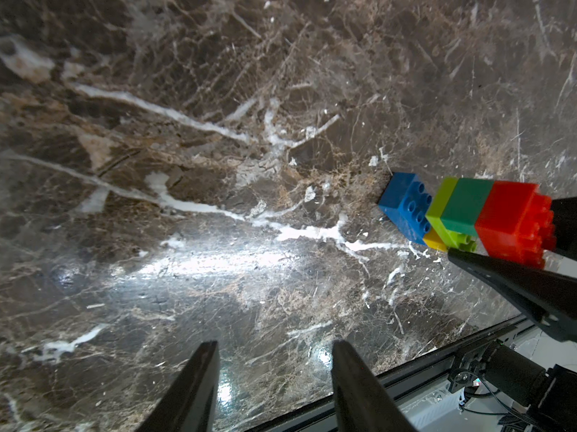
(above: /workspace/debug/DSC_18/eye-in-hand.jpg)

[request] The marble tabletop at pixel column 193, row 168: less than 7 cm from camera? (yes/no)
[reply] No
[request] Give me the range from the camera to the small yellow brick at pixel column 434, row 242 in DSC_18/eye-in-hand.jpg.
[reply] 21 cm
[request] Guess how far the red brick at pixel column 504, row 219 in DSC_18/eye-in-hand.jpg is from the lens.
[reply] 15 cm
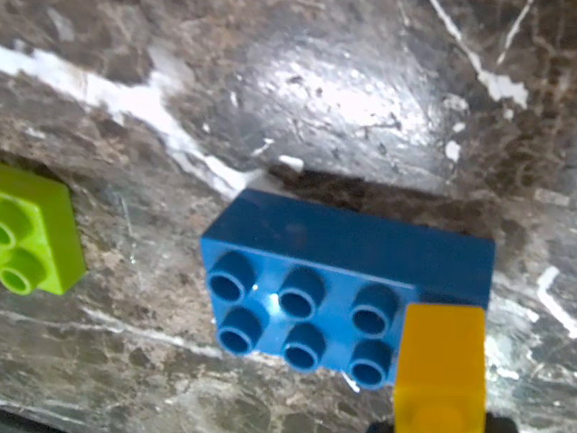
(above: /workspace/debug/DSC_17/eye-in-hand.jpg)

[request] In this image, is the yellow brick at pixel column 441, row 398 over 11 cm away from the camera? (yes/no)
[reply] No
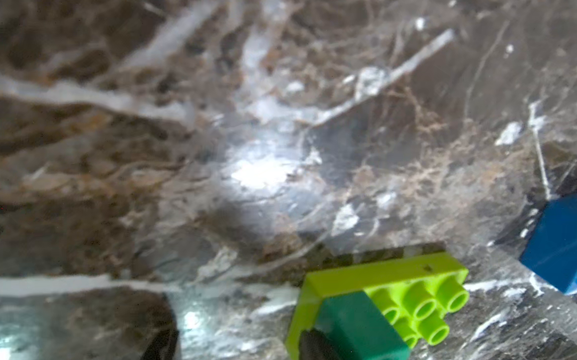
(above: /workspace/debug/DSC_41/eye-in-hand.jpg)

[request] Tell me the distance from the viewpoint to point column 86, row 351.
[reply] 8 cm
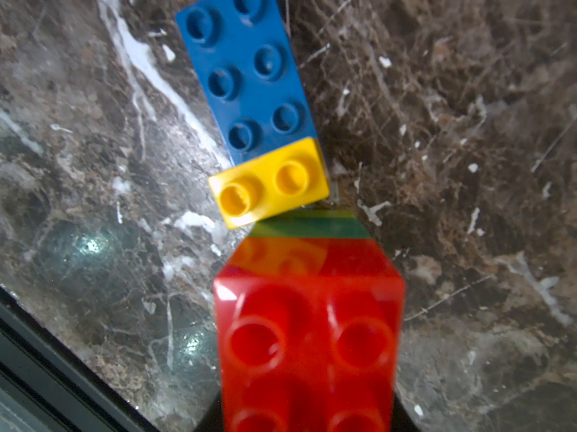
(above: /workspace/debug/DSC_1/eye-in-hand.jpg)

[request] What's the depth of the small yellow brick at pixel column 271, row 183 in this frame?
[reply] 8 cm
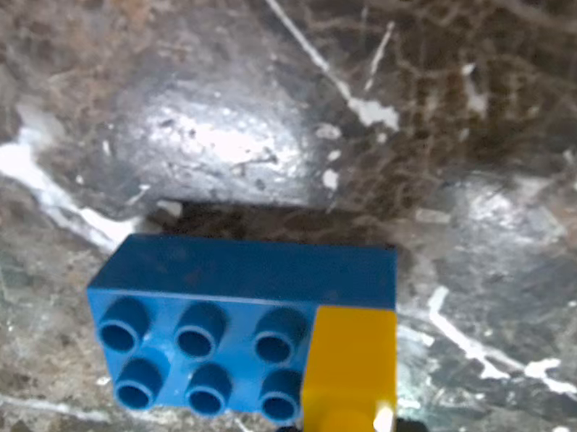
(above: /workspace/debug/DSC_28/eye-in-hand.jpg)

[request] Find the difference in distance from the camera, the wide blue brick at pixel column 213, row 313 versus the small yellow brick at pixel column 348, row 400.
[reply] 2 cm
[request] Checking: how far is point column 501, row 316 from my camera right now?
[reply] 11 cm
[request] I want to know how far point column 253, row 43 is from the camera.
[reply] 9 cm
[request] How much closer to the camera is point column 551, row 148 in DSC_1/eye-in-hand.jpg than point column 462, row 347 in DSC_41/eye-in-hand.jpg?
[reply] 11 cm
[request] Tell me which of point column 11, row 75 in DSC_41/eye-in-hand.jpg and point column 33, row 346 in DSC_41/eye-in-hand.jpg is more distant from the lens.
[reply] Point column 33, row 346 in DSC_41/eye-in-hand.jpg
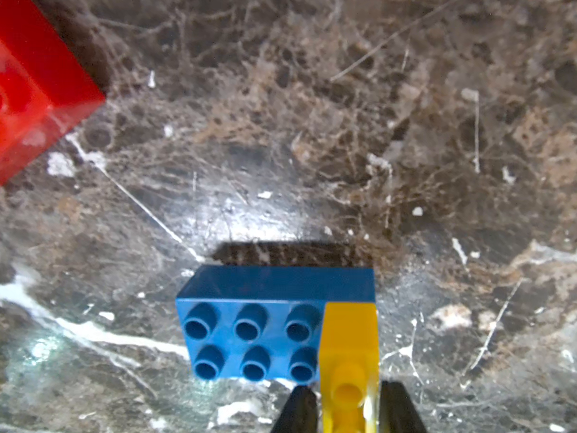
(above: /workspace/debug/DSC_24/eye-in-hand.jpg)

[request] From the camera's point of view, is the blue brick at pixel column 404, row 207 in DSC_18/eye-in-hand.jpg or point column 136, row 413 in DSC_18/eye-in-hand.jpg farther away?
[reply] The blue brick at pixel column 404, row 207 in DSC_18/eye-in-hand.jpg
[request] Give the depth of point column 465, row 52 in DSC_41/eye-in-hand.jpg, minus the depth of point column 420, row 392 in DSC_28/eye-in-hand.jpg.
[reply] -4 cm
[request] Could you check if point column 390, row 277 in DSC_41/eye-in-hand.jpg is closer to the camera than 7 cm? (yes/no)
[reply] No
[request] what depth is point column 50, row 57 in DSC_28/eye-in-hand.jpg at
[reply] 11 cm
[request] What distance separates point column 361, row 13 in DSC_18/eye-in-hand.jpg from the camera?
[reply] 16 cm
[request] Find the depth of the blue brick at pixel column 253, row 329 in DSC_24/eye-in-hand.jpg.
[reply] 11 cm
